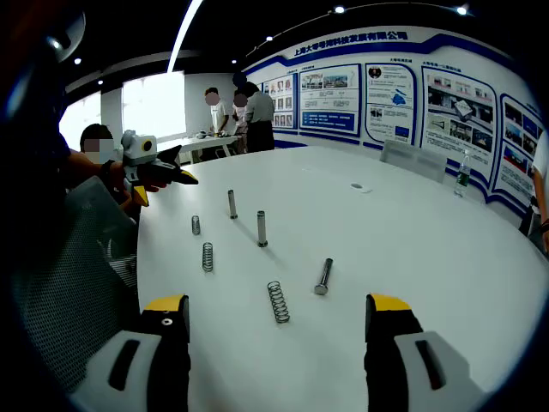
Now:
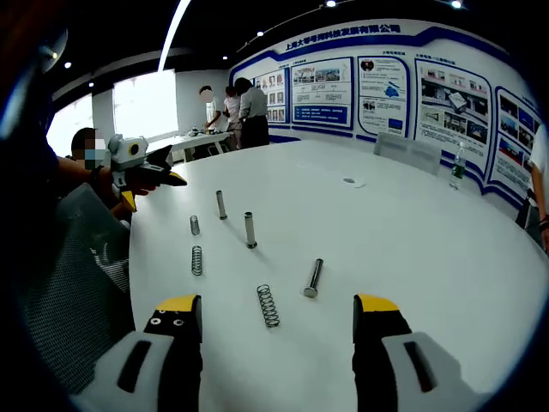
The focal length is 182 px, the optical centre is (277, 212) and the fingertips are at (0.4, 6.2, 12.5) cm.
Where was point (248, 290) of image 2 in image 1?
[258, 287]
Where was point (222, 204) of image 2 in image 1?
[233, 204]
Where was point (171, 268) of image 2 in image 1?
[179, 264]
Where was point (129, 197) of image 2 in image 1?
[141, 192]
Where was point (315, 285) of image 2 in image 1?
[325, 283]
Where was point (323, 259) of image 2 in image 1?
[333, 259]
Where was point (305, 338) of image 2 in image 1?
[315, 335]
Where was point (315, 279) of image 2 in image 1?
[325, 277]
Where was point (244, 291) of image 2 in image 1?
[253, 288]
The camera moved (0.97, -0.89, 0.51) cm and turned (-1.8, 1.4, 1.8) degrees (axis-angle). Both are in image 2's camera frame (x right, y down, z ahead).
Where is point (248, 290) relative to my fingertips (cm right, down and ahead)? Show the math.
In image 1: (258, 287)
Lens distortion: small
With the camera's turn undone = (258, 287) rotated by (1.8, -1.4, -1.8) degrees = (256, 281)
Disparity in y = 281 − 290 = -9 px, too small to triangulate
Depth ≈ 20.7 cm
Right of the camera ≈ -3.6 cm
Down from the camera ≈ 9.6 cm
From the fingertips = (right, down, depth) − fingertips = (-3.6, 9.6, 20.7) − (0.4, 6.2, 12.5) = (-4.0, 3.4, 8.2) cm
Between the fingers? no
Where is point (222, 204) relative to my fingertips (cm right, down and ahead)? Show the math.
In image 1: (233, 204)
Lens distortion: small
With the camera's turn undone = (233, 204) rotated by (1.8, -1.4, -1.8) degrees = (228, 200)
Disparity in x = 228 − 222 = 6 px, too small to triangulate
Depth ≈ 33.8 cm
Right of the camera ≈ -10.6 cm
Down from the camera ≈ -1.5 cm
From the fingertips = (right, down, depth) − fingertips = (-10.6, -1.5, 33.8) − (0.4, 6.2, 12.5) = (-11.0, -7.7, 21.3) cm
Between the fingers? no
